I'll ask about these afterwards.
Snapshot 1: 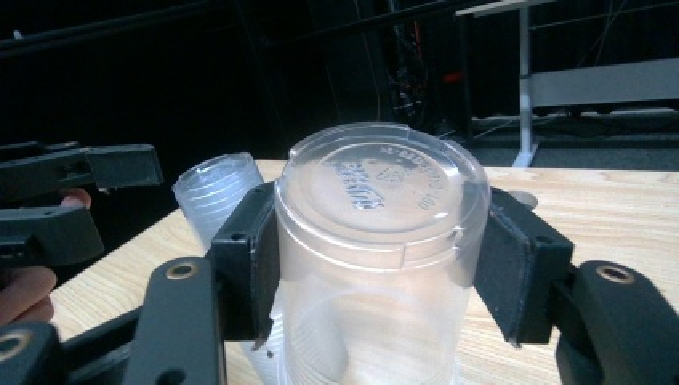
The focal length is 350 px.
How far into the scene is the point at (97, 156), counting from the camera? 20.1cm or so.
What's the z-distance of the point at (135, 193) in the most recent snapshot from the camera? Close to 112.0cm.
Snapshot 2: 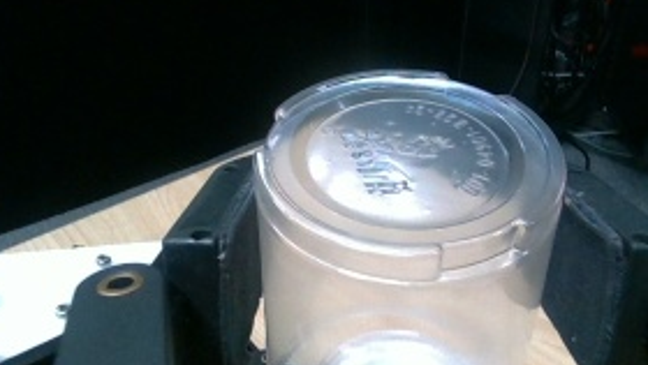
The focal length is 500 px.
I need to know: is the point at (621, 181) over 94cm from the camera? Yes
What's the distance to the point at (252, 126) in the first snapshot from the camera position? 152.9cm or so.
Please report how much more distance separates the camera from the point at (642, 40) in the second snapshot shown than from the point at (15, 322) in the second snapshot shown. Roughly 161.2cm.
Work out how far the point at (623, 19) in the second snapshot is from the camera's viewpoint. Approximately 176.5cm.
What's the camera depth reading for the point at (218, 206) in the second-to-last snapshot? The point at (218, 206) in the second-to-last snapshot sits about 19.5cm away.
